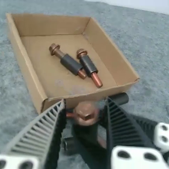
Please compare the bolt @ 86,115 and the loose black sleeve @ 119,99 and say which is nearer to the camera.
the bolt
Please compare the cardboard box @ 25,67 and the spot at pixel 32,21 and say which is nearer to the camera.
the cardboard box @ 25,67
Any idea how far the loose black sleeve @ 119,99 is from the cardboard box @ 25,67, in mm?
130 mm
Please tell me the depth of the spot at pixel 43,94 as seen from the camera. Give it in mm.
156 mm
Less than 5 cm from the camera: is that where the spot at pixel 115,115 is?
nope
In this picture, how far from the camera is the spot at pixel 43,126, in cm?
9.6 cm
